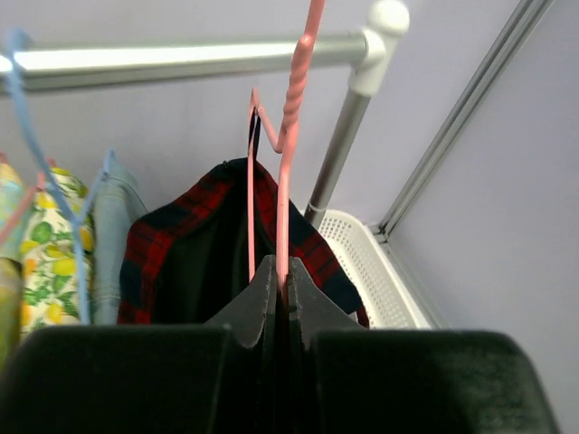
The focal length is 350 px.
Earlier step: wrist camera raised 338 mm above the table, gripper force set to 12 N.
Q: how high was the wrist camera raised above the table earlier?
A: 338 mm
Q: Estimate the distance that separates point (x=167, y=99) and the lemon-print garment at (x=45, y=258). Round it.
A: 27 centimeters
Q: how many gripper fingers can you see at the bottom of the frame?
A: There are two gripper fingers, side by side.
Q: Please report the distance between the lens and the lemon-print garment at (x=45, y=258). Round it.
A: 30 centimeters
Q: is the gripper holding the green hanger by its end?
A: The hanger in the gripper is pink, not green.
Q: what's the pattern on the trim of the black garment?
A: It's a dark plaid with red in it.
